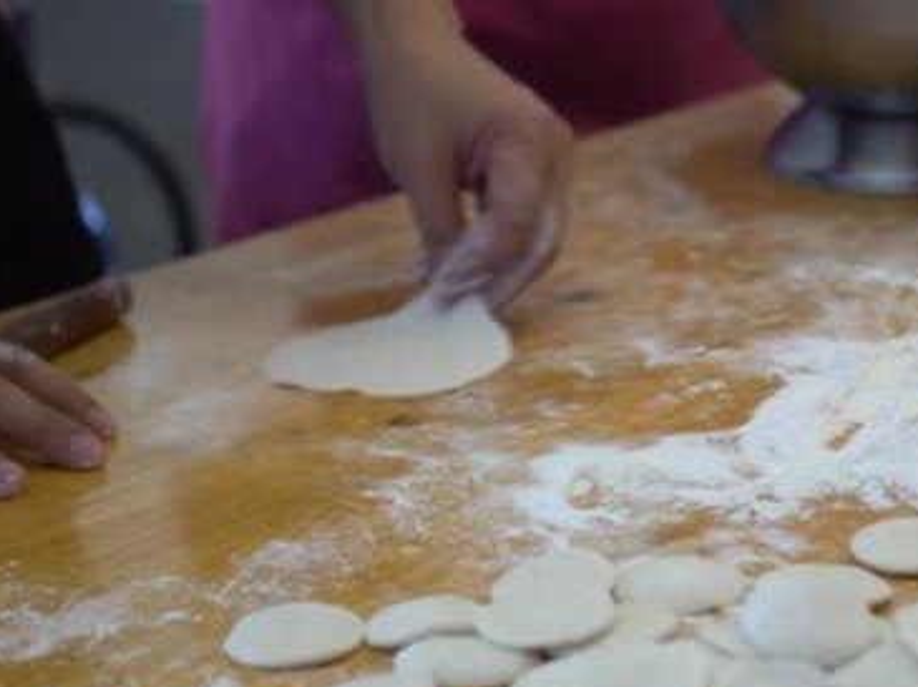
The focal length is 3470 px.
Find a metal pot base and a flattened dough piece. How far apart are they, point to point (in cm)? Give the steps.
Metal pot base: pixel (901, 147), depth ~ 199.5 cm
Flattened dough piece: pixel (396, 353), depth ~ 175.5 cm
Gap across the image ~ 29.9 cm
Depth gap = 199.5 - 175.5 = 24.0 cm
Distance = sqrt(gap across the image**2 + depth gap**2) = sqrt(29.9**2 + 24.0**2) = 38.3 cm
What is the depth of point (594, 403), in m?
1.695
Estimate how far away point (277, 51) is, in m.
2.134
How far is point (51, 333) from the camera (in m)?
1.776
